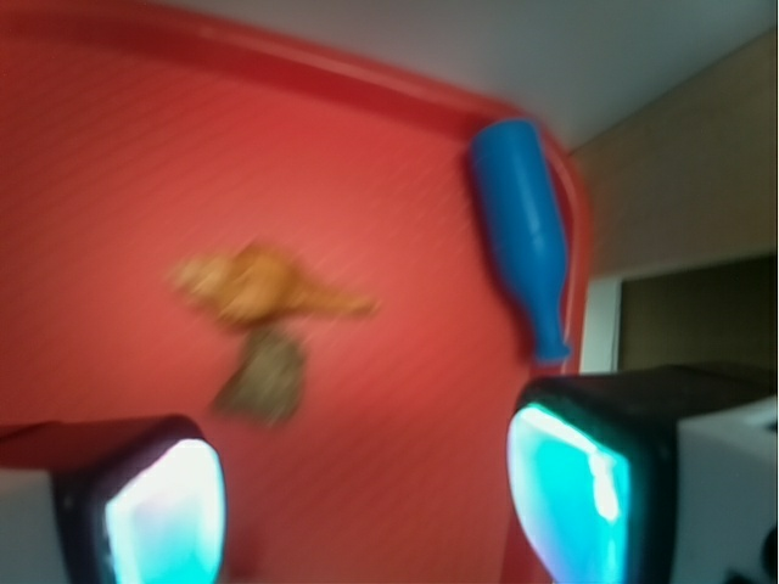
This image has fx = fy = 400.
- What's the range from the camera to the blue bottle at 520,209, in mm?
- 180 mm
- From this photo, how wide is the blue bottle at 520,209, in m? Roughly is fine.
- 0.03 m
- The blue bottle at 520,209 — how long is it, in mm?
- 113 mm
